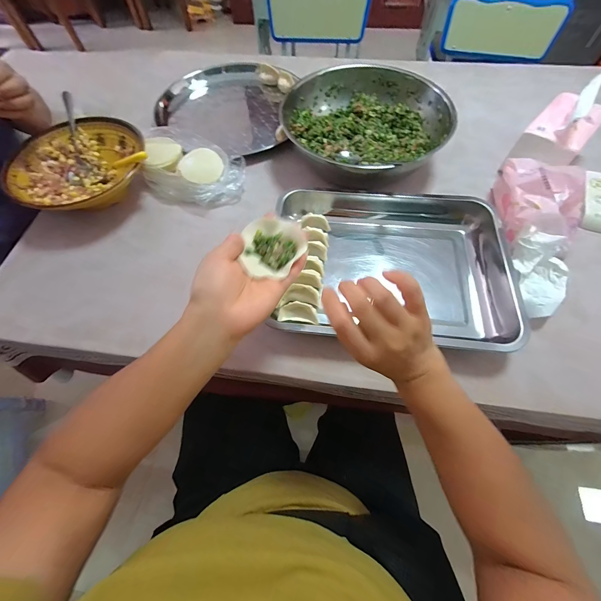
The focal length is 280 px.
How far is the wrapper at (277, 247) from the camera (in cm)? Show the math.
Edge pixels: (243, 248), (307, 248)
Physical span ≈ 6.8 cm
Apparent span = 307 - 243 = 64 px
Distance = focal length · physical span / apparent span = 280 · 6.8 / 64 = 29.8 cm
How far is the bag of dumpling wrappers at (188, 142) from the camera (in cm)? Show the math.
Edge pixels: (141, 167), (245, 167)
Physical span ≈ 19.7 cm
Apparent span = 245 - 141 = 104 px
Distance = focal length · physical span / apparent span = 280 · 19.7 / 104 = 53.0 cm
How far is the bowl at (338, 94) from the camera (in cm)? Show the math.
Edge pixels: (279, 120), (456, 120)
Physical span ≈ 35.3 cm
Apparent span = 456 - 279 = 177 px
Distance = focal length · physical span / apparent span = 280 · 35.3 / 177 = 55.8 cm
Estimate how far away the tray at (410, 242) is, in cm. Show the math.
Edge pixels: (278, 214), (500, 224)
Physical span ≈ 35.0 cm
Apparent span = √((500 - 278)² + (224 - 214)²) = 222 px
Distance = focal length · physical span / apparent span = 280 · 35.0 / 222 = 44.1 cm
